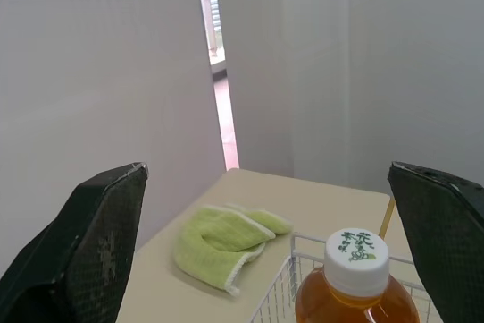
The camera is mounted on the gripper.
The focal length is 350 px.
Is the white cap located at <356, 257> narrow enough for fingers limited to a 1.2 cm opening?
no

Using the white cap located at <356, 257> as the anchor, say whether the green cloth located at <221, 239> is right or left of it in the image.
left

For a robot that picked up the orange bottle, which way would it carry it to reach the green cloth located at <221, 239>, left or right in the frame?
left

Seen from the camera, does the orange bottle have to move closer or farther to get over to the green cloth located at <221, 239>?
farther

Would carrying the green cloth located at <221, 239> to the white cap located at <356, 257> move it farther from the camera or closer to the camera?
closer

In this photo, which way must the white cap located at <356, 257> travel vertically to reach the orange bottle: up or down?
down

